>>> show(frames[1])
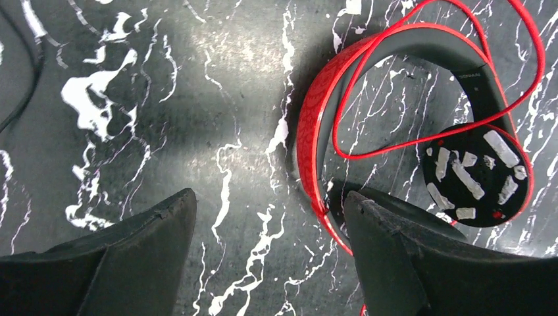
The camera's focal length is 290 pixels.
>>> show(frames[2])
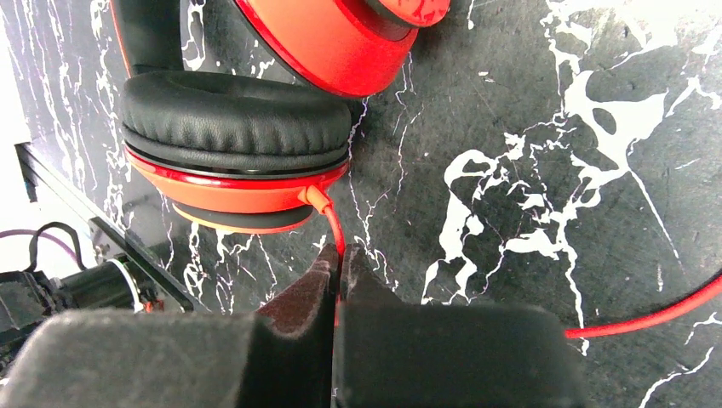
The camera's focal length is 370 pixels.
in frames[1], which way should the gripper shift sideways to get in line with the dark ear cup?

right

